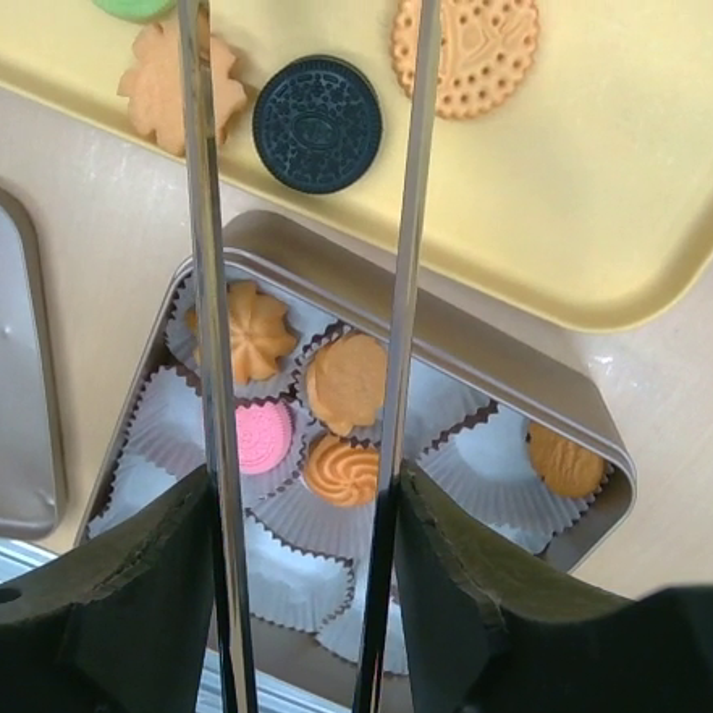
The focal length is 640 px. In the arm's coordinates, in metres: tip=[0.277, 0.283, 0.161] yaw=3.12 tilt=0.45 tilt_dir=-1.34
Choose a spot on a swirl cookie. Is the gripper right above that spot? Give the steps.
Swirl cookie: pixel (338, 472)
Going straight down, the gripper lands at: (350, 322)
Error right in the image ≈ -0.007 m
Error up in the image ≈ -0.076 m
Image right, in the arm's axes = (cos(yaw), sin(yaw)) = (cos(3.12), sin(3.12)) = (-1.000, 0.022)
Image up, in the arm's axes = (-sin(yaw), cos(yaw)) = (-0.022, -1.000)
Move = error right * image right + error up * image up = -0.007 * (-1.000, 0.022) + (-0.076) * (-0.022, -1.000) = (0.009, 0.076) m
Goal = tip + move = (0.277, 0.283) + (0.009, 0.076) = (0.286, 0.359) m
Distance to move = sqrt(0.009^2 + 0.076^2) = 0.077 m
Lined up (within 0.02 m)? 0.077 >= 0.02, so no
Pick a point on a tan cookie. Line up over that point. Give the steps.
Tan cookie: pixel (490, 36)
Going straight down, the gripper lands at: (350, 322)
Error right in the image ≈ 0.046 m
Error up in the image ≈ 0.098 m
Image right, in the arm's axes = (cos(yaw), sin(yaw)) = (cos(3.12), sin(3.12)) = (-1.000, 0.022)
Image up, in the arm's axes = (-sin(yaw), cos(yaw)) = (-0.022, -1.000)
Move = error right * image right + error up * image up = 0.046 * (-1.000, 0.022) + 0.098 * (-0.022, -1.000) = (-0.048, -0.097) m
Goal = tip + move = (0.277, 0.283) + (-0.048, -0.097) = (0.229, 0.186) m
Distance to move = sqrt((-0.048)^2 + (-0.097)^2) = 0.108 m
Lined up before the move (within 0.02 m)? 0.108 >= 0.02, so no
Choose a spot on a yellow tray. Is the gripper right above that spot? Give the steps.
Yellow tray: pixel (582, 201)
Going straight down, the gripper lands at: (350, 322)
Error right in the image ≈ 0.085 m
Error up in the image ≈ 0.044 m
Image right, in the arm's axes = (cos(yaw), sin(yaw)) = (cos(3.12), sin(3.12)) = (-1.000, 0.022)
Image up, in the arm's axes = (-sin(yaw), cos(yaw)) = (-0.022, -1.000)
Move = error right * image right + error up * image up = 0.085 * (-1.000, 0.022) + 0.044 * (-0.022, -1.000) = (-0.086, -0.042) m
Goal = tip + move = (0.277, 0.283) + (-0.086, -0.042) = (0.191, 0.241) m
Distance to move = sqrt((-0.086)^2 + (-0.042)^2) = 0.096 m
Lined up (within 0.02 m)? 0.096 >= 0.02, so no
